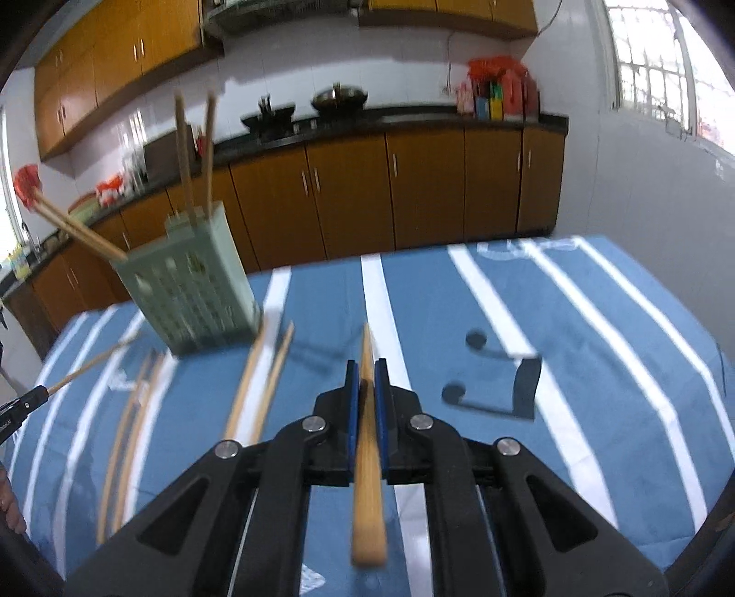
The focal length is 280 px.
Estimate how far from the lens pixel (x=413, y=486) is. Round it.
~6 in.
Estimate how far from the lens pixel (x=566, y=401) is. Round it.
~7 in.
Estimate how far from the lens pixel (x=448, y=163) is. Round it.
~50 in.
